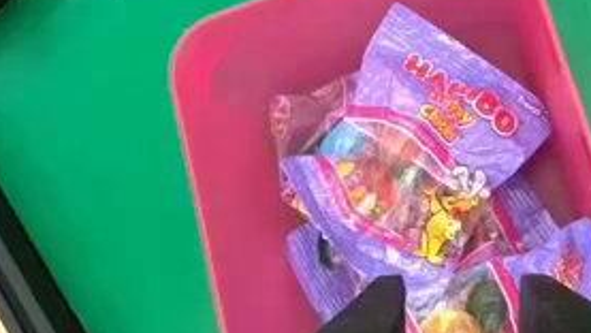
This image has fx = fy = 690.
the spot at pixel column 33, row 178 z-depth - 35 centimeters.
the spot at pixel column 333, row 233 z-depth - 22 centimeters.
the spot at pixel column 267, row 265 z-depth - 25 centimeters.
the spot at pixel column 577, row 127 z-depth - 19 centimeters.
